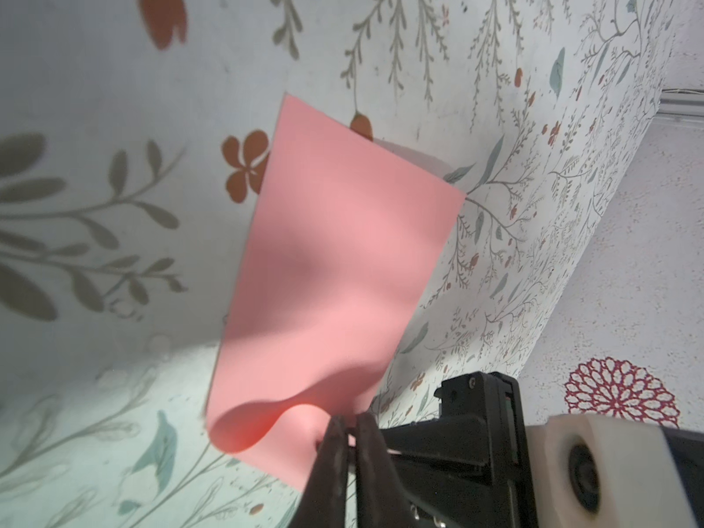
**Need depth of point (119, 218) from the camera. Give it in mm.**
63 mm

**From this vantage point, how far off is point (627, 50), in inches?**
10 in

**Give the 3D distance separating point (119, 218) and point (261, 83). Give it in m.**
0.04 m

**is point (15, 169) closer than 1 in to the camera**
no

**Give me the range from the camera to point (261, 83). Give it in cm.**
7 cm

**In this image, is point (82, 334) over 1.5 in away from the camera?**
yes

